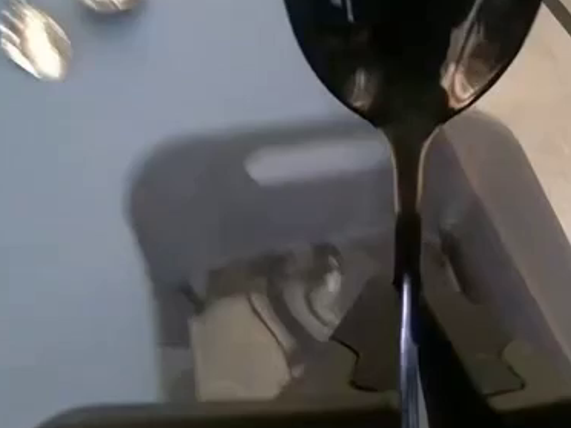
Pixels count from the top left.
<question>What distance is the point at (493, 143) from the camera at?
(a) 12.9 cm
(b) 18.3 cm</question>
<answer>b</answer>
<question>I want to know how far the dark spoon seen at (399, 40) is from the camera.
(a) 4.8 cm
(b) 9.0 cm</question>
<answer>b</answer>
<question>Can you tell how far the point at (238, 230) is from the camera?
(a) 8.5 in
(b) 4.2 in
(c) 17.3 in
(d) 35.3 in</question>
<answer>a</answer>
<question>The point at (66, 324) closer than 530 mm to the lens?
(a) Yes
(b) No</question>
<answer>a</answer>
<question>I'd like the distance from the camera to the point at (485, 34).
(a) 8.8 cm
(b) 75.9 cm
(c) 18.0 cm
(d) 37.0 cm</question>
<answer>a</answer>
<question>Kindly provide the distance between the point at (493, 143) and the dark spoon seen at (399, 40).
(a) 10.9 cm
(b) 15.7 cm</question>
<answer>a</answer>
